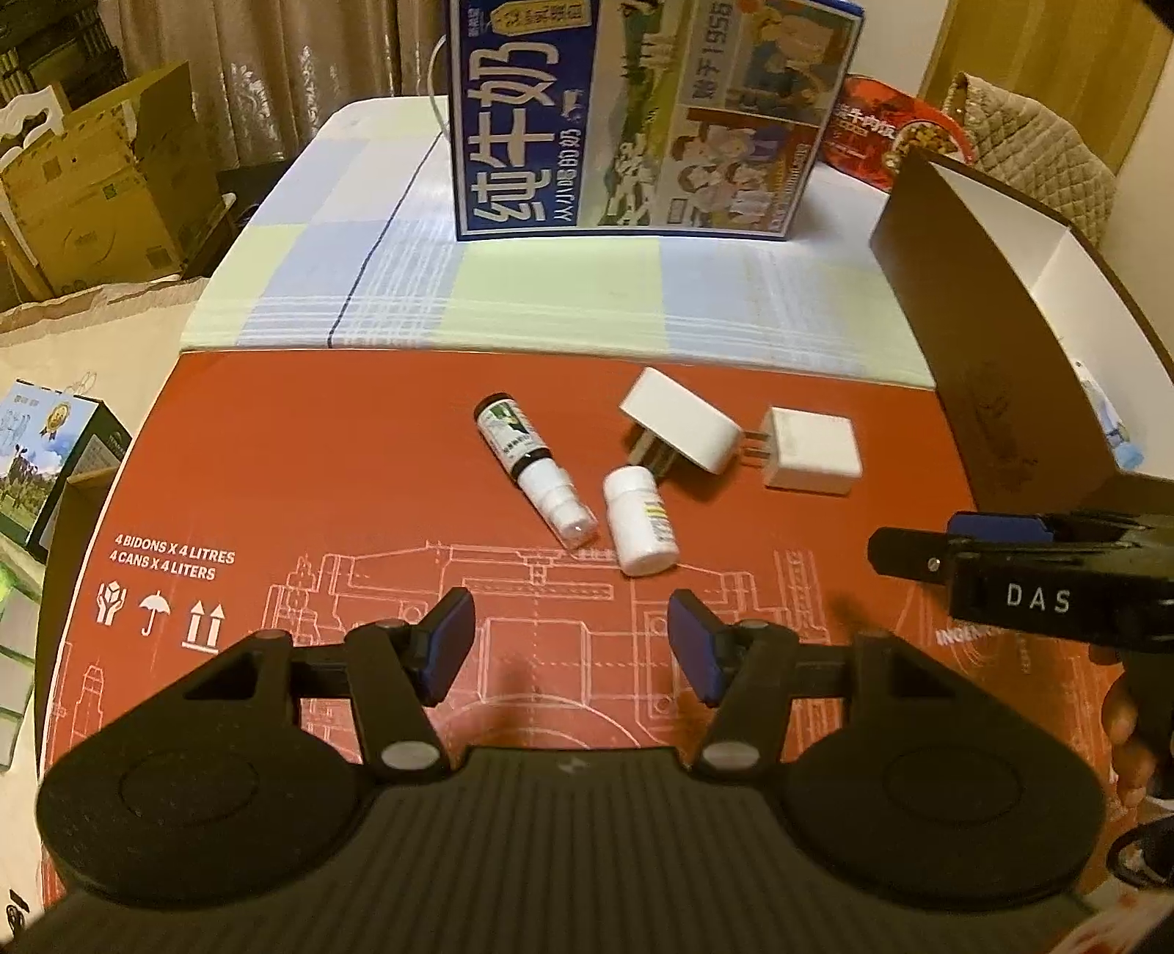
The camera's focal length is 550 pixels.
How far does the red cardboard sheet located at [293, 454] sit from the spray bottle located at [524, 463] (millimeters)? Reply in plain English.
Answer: Straight-line distance, the spray bottle located at [524, 463] to the red cardboard sheet located at [293, 454]: 135 mm.
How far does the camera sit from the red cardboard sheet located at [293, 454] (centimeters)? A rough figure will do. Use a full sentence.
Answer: The camera is separated from the red cardboard sheet located at [293, 454] by 28 cm.
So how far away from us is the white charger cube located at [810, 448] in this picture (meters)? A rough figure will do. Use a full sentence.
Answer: The white charger cube located at [810, 448] appears at a camera distance of 0.28 m.
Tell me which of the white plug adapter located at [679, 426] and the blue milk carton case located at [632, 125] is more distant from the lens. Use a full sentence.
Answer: Of the pair the white plug adapter located at [679, 426] and the blue milk carton case located at [632, 125], the one farther out is the blue milk carton case.
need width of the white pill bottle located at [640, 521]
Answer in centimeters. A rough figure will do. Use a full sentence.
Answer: The real width of the white pill bottle located at [640, 521] is roughly 3 cm.
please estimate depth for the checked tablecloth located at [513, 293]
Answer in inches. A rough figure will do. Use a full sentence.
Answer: The camera is separated from the checked tablecloth located at [513, 293] by 14 in.
